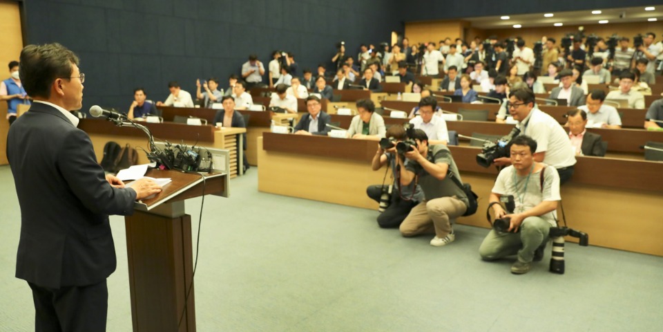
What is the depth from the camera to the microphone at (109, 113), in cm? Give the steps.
Opposite edges: (89, 112), (125, 116)
True size parallel to the image plane ~ 13.3 cm
Size in the image = sqrt((125 - 89)**2 + (116 - 112)**2) = 36 px
Focal length ~ 510 px
Distance from the camera = focal length * true size / size in the image = 510 * 13.3 / 36 = 188.4 cm
